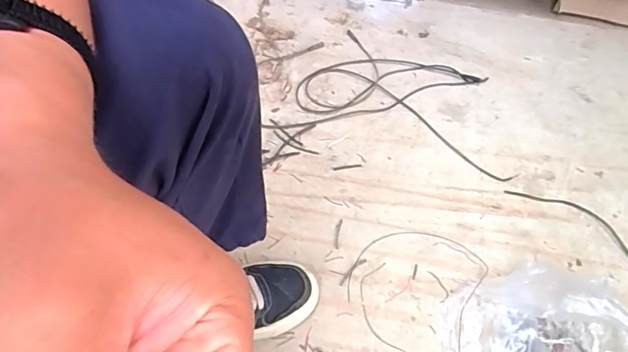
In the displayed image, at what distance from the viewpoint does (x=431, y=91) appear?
89.3 centimetres

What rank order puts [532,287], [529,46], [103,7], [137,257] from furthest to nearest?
[529,46], [532,287], [103,7], [137,257]

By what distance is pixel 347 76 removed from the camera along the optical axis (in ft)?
2.99

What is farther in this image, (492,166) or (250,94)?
(492,166)

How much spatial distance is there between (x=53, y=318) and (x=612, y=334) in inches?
29.30

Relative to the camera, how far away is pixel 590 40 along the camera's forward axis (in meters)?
0.98

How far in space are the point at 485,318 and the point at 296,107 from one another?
1.635 ft

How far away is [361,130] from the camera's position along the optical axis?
33.10 inches

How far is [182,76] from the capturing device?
0.848ft

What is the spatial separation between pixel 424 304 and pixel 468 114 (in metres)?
0.40

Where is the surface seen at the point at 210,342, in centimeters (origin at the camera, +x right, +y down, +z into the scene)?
(-2.6, 4.1, 10.9)

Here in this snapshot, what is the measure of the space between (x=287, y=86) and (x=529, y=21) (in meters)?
0.59

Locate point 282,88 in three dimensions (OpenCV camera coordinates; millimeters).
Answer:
(-63, -176, 892)

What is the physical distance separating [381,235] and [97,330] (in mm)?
653

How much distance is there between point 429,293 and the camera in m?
0.67

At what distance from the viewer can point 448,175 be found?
79.0 cm

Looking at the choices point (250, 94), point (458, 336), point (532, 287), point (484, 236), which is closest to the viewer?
point (250, 94)

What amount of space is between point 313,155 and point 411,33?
0.40 metres

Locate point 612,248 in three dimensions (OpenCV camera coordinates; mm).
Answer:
(480, 117, 714)

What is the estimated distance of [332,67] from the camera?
93.0 cm

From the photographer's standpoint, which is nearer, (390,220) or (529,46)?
(390,220)

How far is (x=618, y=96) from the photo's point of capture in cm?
89.1

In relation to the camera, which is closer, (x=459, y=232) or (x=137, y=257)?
(x=137, y=257)
